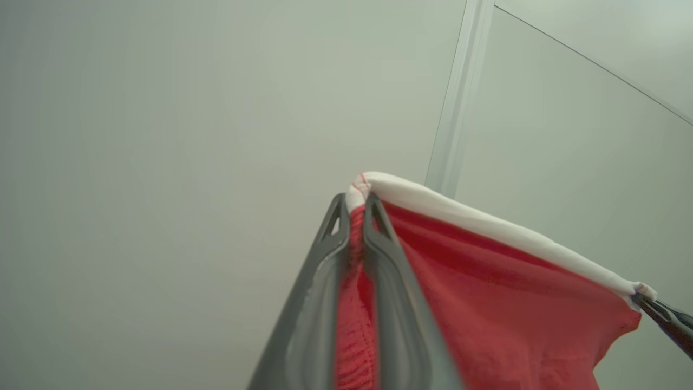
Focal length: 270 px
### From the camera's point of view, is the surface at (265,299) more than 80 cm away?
no

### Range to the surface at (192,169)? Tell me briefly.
35.1 cm.

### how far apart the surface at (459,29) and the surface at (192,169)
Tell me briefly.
51.0 cm or so.

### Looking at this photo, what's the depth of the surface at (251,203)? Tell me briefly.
Around 37.7 cm.

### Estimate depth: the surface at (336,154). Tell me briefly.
42.4 cm.

